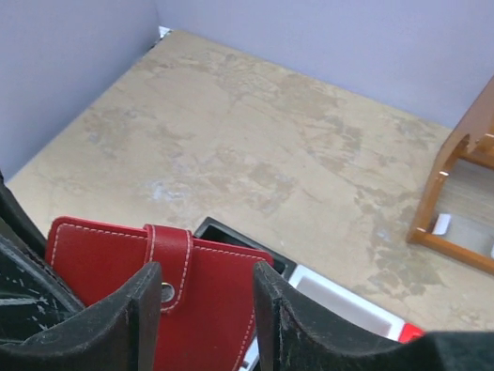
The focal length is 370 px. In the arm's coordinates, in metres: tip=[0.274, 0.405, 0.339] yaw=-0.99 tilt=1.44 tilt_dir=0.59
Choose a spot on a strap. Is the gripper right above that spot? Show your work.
Strap: pixel (168, 244)
Spot straight below the gripper: (212, 299)
Error right in the picture ~ -0.018 m
Error up in the picture ~ 0.017 m
Picture right, in the arm's axes = (cos(yaw), sin(yaw)) = (cos(-0.99), sin(-0.99)) = (0.549, -0.836)
Picture up, in the arm's axes = (-sin(yaw), cos(yaw)) = (0.836, 0.549)
Move = error right * picture right + error up * picture up = -0.018 * (0.549, -0.836) + 0.017 * (0.836, 0.549) = (0.004, 0.024) m
Goal = tip + move = (0.274, 0.405) + (0.004, 0.024) = (0.278, 0.429) m
Distance to move = sqrt(0.004**2 + 0.024**2) = 0.024 m
Lined up (within 0.02 m)? 0.024 >= 0.02, so no
